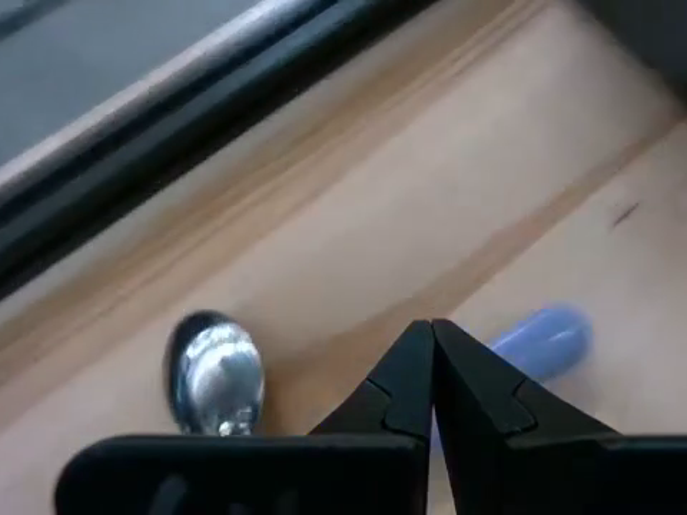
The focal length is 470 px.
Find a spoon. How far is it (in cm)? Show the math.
Position in the image: (215, 376)
Edges: (166, 373), (262, 373)
Apparent size = 262 − 166 = 96 px
Actual size ≈ 2.7 cm
Depth = focal length × actual size / apparent size = 470 × 2.7 / 96 = 13.2 cm
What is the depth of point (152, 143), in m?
0.142
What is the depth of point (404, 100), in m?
0.160
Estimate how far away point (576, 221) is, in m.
0.147
